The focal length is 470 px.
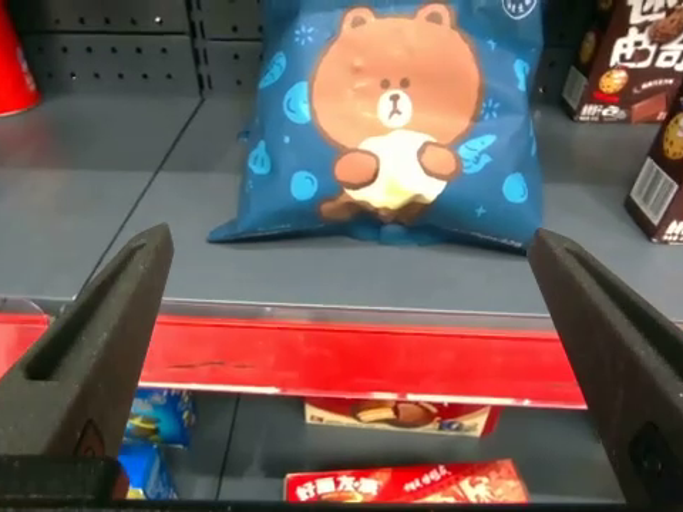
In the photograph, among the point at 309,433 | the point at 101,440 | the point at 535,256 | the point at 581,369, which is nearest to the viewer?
the point at 101,440

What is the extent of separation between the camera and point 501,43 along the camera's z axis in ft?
0.777

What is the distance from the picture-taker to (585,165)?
36.3 centimetres

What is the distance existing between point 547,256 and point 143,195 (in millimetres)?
276

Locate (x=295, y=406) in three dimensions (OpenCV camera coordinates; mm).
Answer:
(-65, 210, 650)

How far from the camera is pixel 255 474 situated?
0.586 m

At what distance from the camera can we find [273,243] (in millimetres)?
275

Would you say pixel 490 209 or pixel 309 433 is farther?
pixel 309 433

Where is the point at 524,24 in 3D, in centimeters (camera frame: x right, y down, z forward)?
(9.4, -11.9, 24.2)

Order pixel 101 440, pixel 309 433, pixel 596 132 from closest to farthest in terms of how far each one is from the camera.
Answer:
pixel 101 440 → pixel 596 132 → pixel 309 433

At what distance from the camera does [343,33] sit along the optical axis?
22.8cm

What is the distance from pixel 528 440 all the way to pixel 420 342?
48.4 centimetres

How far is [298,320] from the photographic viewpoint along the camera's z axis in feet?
0.785

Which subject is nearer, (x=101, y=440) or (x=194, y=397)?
(x=101, y=440)

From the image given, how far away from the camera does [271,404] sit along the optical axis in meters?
0.649

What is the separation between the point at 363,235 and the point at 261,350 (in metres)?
0.090

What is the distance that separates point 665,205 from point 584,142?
134mm

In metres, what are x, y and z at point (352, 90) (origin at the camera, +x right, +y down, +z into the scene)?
(0.005, -0.082, 0.230)

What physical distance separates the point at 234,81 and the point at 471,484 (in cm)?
46.1

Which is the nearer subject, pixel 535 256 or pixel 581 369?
pixel 581 369

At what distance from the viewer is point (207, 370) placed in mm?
238

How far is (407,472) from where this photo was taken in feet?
1.583

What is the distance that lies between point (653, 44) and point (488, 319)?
1.011 ft
